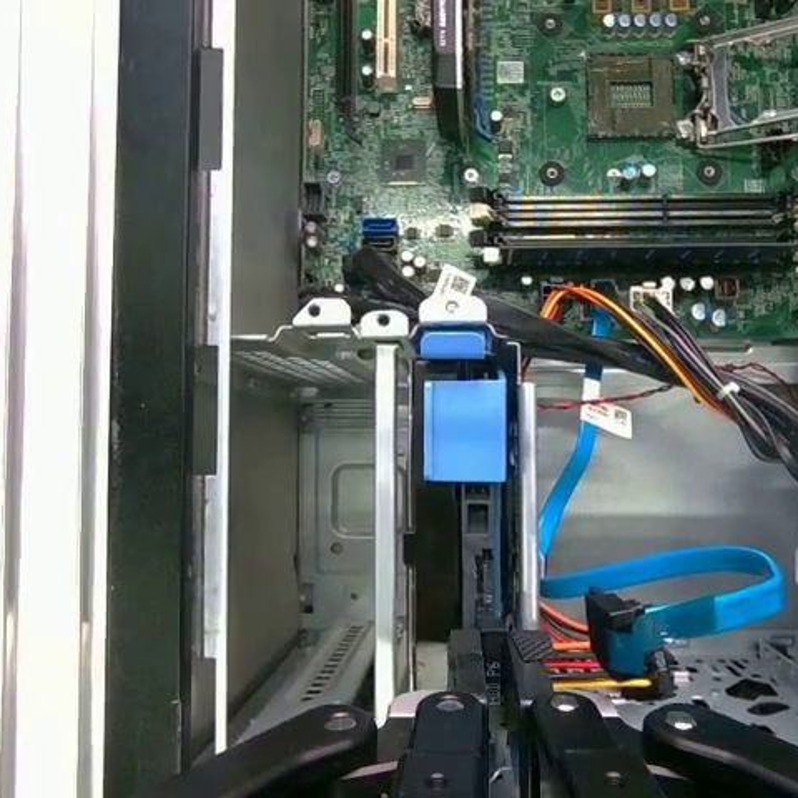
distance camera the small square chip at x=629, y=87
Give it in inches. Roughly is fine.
12in
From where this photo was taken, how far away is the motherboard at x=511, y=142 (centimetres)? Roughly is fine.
32cm
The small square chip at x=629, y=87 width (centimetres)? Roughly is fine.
4cm
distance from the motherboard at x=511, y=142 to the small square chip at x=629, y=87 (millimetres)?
64mm
